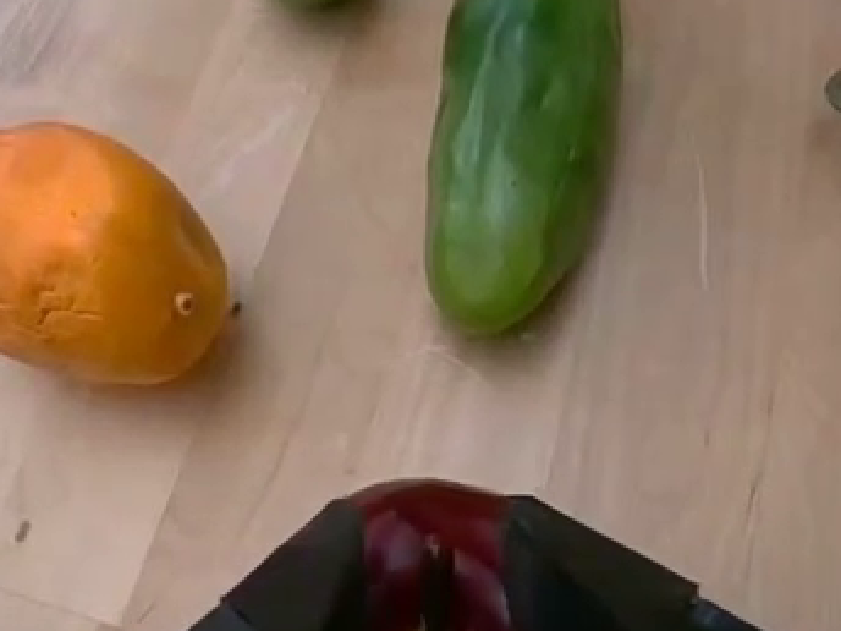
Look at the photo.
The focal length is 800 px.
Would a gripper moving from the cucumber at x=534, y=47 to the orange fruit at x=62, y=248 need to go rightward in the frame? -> no
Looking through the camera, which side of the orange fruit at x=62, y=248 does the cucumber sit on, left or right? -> right
